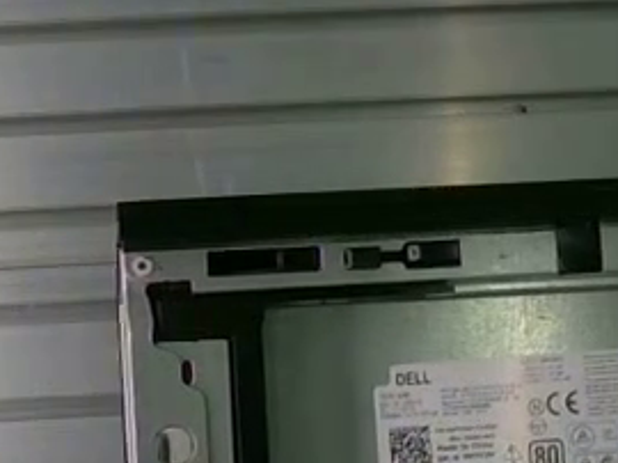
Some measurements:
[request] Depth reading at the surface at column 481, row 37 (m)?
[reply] 0.422 metres
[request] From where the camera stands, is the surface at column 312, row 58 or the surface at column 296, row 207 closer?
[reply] the surface at column 296, row 207
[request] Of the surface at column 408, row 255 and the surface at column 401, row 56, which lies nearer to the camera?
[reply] the surface at column 408, row 255
